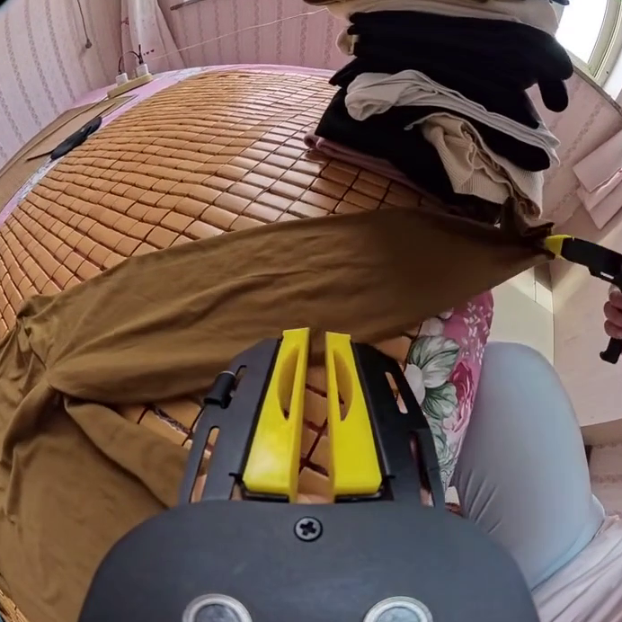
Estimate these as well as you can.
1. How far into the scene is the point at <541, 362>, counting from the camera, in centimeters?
Around 21.3 cm.
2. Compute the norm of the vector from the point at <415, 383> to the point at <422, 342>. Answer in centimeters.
Around 3.7 cm.
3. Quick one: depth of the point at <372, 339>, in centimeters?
Around 19.8 cm.
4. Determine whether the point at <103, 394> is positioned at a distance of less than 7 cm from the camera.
No.
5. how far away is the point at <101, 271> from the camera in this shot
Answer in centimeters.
Around 22.5 cm.
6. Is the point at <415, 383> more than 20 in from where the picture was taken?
No.
